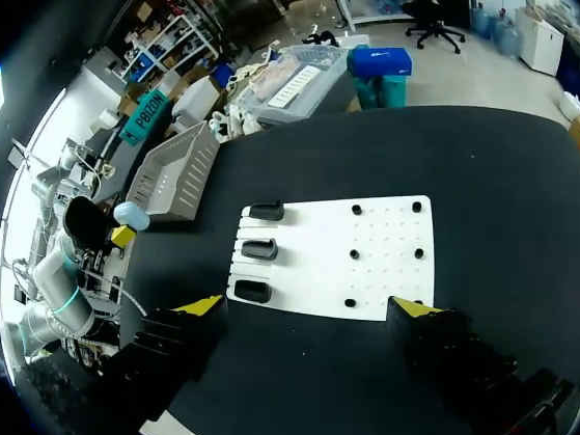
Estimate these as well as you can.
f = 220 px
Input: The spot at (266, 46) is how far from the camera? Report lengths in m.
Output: It's 2.810 meters away.
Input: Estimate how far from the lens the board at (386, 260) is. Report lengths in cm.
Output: Depth: 24.3 centimeters.
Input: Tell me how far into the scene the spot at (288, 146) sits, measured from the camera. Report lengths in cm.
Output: The spot at (288, 146) sits about 40.5 centimeters away.
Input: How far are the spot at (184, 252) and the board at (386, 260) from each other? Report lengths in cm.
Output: I get 39.9 centimeters.
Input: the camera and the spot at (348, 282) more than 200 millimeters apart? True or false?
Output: true
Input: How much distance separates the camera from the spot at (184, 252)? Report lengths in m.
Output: Roughly 0.436 meters.
